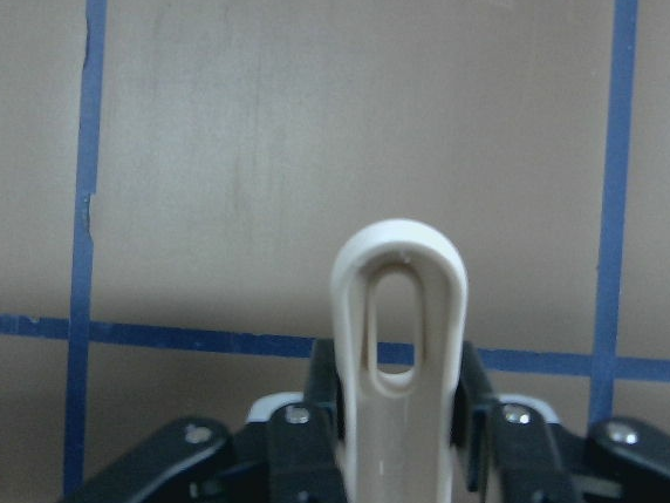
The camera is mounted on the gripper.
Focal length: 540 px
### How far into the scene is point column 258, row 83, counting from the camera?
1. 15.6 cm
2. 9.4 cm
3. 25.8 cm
3

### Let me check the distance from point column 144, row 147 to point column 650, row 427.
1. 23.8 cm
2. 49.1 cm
1

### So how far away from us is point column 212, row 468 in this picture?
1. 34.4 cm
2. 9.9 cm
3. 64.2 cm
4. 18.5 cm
2

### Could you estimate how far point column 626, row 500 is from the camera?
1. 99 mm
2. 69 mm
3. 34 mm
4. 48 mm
1

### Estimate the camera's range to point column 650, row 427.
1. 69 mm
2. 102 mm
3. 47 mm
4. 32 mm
2

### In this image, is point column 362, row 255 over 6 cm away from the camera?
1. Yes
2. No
1

